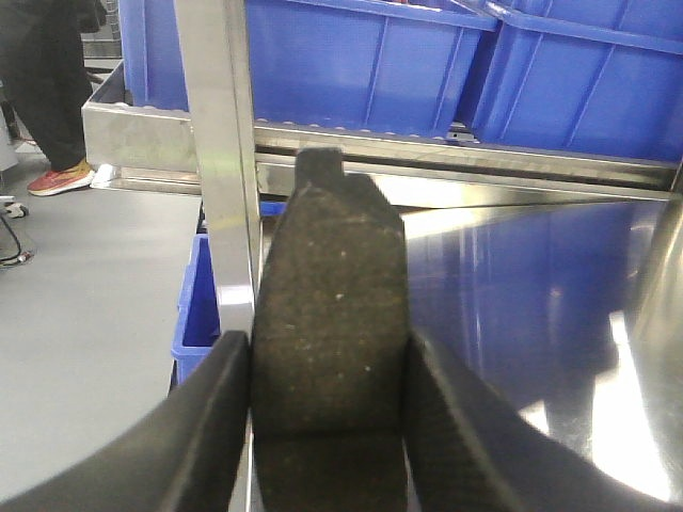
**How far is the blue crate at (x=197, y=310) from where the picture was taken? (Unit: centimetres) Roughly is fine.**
It's roughly 94 cm from the lens.

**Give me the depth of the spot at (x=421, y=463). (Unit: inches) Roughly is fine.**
4 in from the camera.

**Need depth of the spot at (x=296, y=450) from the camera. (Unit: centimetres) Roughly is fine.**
Somewhere near 12 cm.

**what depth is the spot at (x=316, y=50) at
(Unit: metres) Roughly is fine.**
Estimated at 0.67 m.

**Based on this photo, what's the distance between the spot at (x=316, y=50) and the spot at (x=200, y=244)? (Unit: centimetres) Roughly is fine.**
approx 51 cm

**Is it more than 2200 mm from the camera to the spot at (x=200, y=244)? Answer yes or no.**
No

